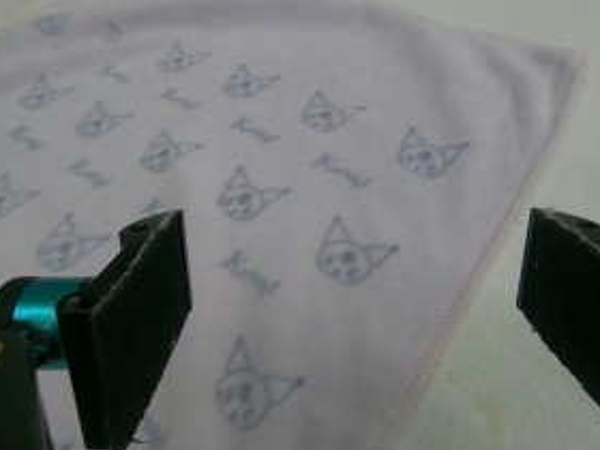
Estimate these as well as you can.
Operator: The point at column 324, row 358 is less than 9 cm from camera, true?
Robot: No
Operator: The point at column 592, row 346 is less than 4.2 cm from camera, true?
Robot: No
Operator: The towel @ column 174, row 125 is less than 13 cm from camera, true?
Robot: No
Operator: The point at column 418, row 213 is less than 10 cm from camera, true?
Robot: No
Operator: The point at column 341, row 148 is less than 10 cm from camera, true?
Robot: No
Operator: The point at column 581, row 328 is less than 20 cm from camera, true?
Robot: Yes
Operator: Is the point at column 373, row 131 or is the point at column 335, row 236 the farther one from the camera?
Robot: Between the point at column 373, row 131 and the point at column 335, row 236, the one lying at greater depth is the point at column 373, row 131.
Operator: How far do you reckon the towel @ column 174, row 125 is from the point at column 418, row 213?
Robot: distance from the towel @ column 174, row 125 to the point at column 418, row 213 is roughly 13.2 cm
